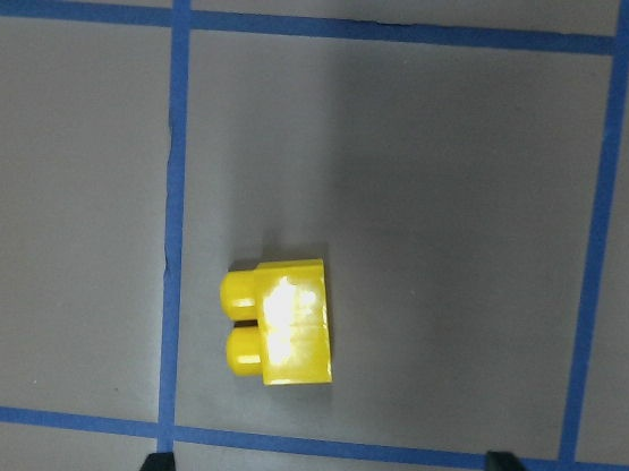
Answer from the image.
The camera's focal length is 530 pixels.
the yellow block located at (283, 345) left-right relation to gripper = left
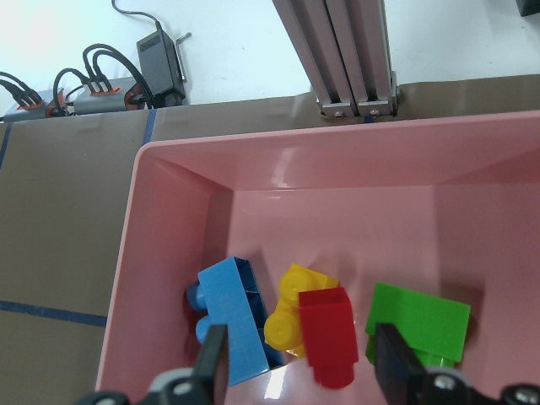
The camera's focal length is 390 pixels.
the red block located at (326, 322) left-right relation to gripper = right
